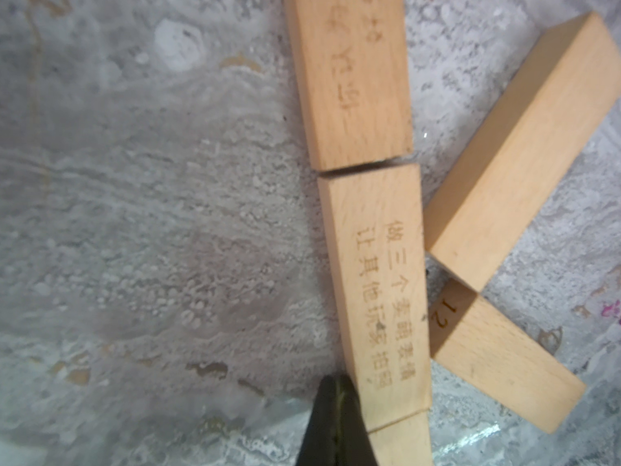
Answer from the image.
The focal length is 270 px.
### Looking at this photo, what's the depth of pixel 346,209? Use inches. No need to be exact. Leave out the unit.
3

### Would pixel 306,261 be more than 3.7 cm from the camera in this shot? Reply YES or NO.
YES

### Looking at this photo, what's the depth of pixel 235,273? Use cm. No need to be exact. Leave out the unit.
8

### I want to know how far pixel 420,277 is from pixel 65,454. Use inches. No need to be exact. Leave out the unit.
4

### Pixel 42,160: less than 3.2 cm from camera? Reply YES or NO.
NO

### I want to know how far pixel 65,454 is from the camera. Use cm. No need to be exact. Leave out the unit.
9

